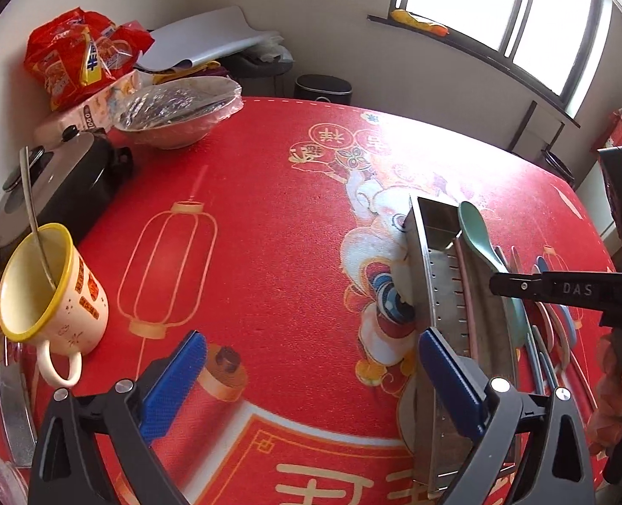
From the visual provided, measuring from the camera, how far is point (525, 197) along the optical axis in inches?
15.49

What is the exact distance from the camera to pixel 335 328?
211 millimetres

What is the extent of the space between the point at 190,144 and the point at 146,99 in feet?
0.336

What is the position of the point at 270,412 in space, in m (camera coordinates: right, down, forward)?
(-0.029, 0.117, 0.165)

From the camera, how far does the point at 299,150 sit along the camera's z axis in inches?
13.80

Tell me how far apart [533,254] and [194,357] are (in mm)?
445

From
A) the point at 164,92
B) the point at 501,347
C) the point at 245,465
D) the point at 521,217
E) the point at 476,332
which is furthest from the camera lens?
the point at 521,217

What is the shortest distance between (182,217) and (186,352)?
0.200 m

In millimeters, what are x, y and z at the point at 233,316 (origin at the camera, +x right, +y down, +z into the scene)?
(-63, 53, 206)

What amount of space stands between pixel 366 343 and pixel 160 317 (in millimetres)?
177

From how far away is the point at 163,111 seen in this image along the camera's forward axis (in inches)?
10.72

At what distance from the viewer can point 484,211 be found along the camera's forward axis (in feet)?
1.093

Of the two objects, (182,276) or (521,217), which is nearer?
(182,276)

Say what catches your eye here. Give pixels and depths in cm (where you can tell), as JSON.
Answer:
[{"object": "green spoon", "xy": [483, 244]}, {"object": "enamel mug", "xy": [52, 295]}, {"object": "steel utensil tray", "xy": [445, 295], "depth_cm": 24.0}, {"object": "covered bowl", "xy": [180, 112], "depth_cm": 27.2}, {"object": "pot lid", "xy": [39, 189]}]

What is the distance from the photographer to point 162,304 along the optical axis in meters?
0.201

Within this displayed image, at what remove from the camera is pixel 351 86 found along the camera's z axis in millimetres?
929

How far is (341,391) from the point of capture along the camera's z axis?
7.12 inches

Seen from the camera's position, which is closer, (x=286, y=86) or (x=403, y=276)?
(x=403, y=276)
